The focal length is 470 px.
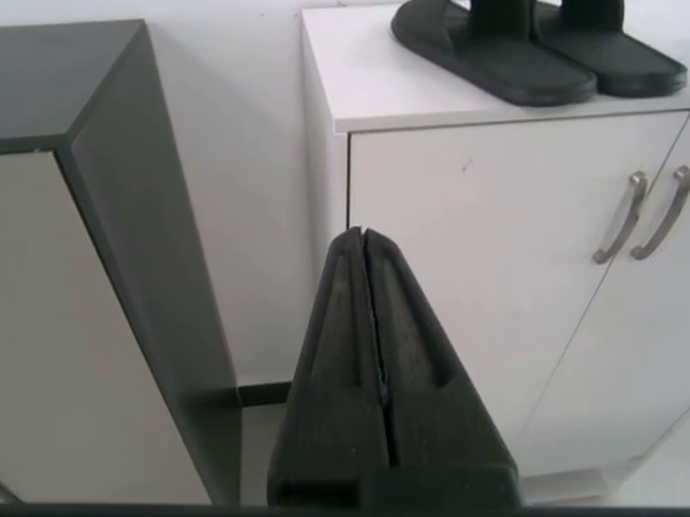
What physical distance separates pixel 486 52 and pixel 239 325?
0.726m

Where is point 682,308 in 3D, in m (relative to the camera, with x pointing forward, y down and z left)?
(0.573, 0.060, -0.403)

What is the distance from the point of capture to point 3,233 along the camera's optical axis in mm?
356

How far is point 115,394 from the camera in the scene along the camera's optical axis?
525 millimetres

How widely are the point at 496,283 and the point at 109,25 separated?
50.6 cm

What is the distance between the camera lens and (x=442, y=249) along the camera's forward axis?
435 mm

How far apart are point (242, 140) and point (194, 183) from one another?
10.6 centimetres

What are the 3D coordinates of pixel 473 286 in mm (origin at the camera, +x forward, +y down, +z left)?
(480, 29, -129)

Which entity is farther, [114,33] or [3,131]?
[114,33]

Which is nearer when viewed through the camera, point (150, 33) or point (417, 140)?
point (417, 140)

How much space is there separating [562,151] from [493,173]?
5.7 cm

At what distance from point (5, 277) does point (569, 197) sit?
0.494 m

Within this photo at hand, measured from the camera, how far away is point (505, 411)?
2.244 ft

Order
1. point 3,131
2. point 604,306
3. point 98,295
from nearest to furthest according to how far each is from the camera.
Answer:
point 3,131
point 98,295
point 604,306

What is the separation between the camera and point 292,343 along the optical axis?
3.369ft

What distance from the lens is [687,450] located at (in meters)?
1.055

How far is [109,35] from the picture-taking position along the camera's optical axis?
0.483 metres

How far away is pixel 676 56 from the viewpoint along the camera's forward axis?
43.6 cm

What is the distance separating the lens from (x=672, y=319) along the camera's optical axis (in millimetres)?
587

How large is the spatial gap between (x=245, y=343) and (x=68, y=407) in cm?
48.4

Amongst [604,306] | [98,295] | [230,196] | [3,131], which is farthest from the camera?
[230,196]

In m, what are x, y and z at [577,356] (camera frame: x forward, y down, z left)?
(0.612, 0.127, -0.298)

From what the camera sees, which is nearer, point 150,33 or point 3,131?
point 3,131
